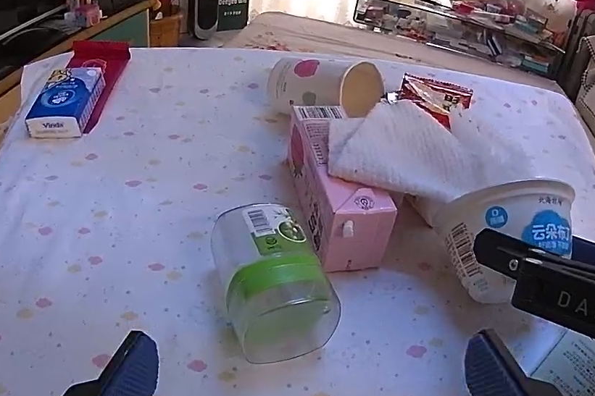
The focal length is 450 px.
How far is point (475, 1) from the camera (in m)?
2.410
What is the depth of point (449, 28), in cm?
233.7
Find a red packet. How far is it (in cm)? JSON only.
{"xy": [111, 55], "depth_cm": 41.1}
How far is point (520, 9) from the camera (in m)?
2.342
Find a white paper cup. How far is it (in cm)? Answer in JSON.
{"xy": [352, 85], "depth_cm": 33.4}
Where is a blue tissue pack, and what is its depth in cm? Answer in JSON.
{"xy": [62, 107], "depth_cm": 33.3}
